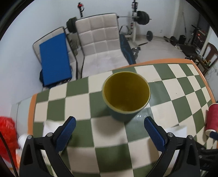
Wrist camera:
The z-distance from the camera to the checkered table at column 81, row 103 is 9.0 inches.
Depth-wise, the spot at pixel column 133, row 22 exceeds the dark green cup at column 123, row 113 by 42.7 inches.
The z-distance from the camera to the spot at pixel column 55, row 119 is 8.2 inches.
The spot at pixel column 72, row 30 is at a depth of 39.1 inches.
The camera sees the spot at pixel column 41, row 59 at a depth of 21.3 inches.
